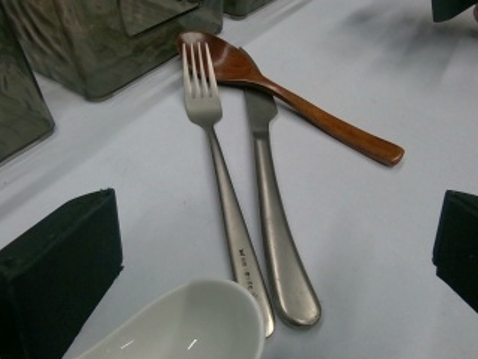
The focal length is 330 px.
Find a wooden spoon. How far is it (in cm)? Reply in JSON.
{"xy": [238, 72], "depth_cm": 23.6}
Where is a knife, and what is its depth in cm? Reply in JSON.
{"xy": [298, 305], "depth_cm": 13.4}
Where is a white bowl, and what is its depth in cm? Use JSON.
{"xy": [200, 323], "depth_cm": 12.1}
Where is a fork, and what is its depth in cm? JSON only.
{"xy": [202, 102], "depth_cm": 22.0}
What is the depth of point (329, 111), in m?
0.23
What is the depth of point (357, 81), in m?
0.26
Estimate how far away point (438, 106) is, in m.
0.25
